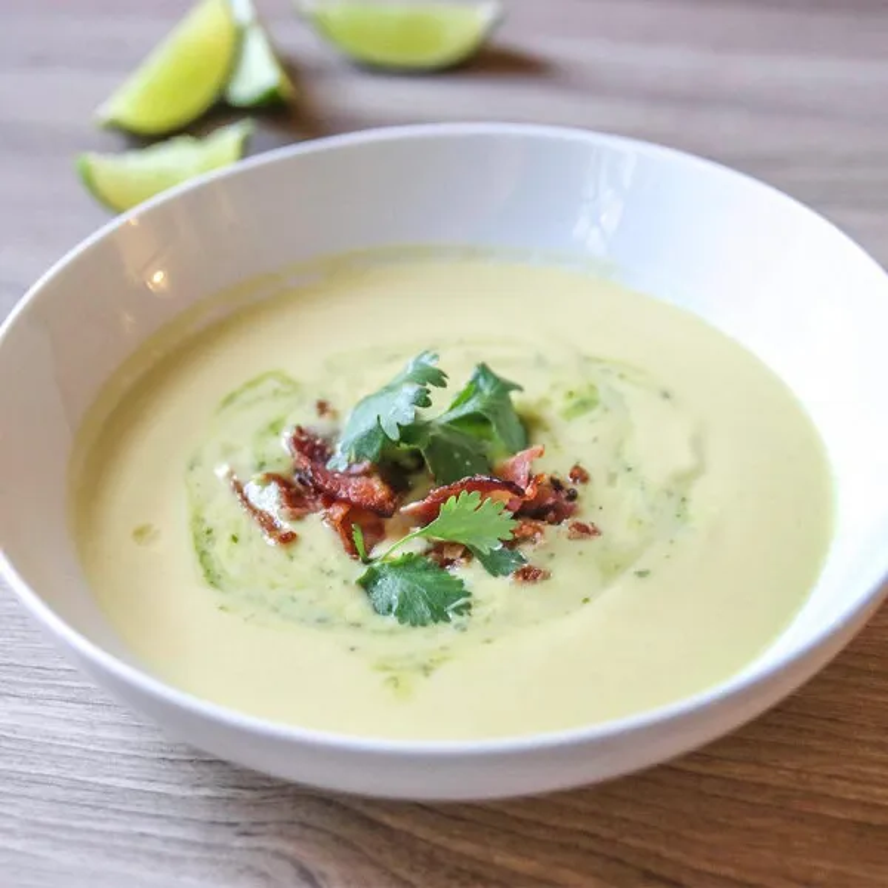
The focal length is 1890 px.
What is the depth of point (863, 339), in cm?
43.1
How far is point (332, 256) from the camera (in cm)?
50.4
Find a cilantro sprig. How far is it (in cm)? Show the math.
Position in the image: (440, 434)
Edges: (342, 431), (520, 418)
Size in pixels = √((520 − 342)² + (431 − 418)²) = 178 px
Actual size ≈ 4.0 cm
Distance from the camera = focal length × actual size / size in pixels = 1890 × 4.0 / 178 = 42.5 cm
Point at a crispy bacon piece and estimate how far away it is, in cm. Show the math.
Position in the image: (459, 487)
Edges: (401, 511), (517, 484)
Size in pixels = √((517 − 401)² + (511 − 484)²) = 119 px
Actual size ≈ 2.6 cm
Distance from the camera = focal length × actual size / size in pixels = 1890 × 2.6 / 119 = 41.3 cm
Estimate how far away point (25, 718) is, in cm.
38.8
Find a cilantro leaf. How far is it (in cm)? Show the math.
Position in the image: (415, 591)
Edges: (358, 579), (471, 604)
Size in pixels = √((471 − 358)² + (604 − 579)²) = 116 px
Actual size ≈ 2.4 cm
Distance from the camera = focal length × actual size / size in pixels = 1890 × 2.4 / 116 = 39.1 cm
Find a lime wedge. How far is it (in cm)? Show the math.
Position in the image: (159, 165)
Edges: (88, 187), (252, 130)
Size in pixels = √((252 − 88)² + (187 − 130)²) = 174 px
Actual size ≈ 5.1 cm
Distance from the camera = focal length × actual size / size in pixels = 1890 × 5.1 / 174 = 55.4 cm
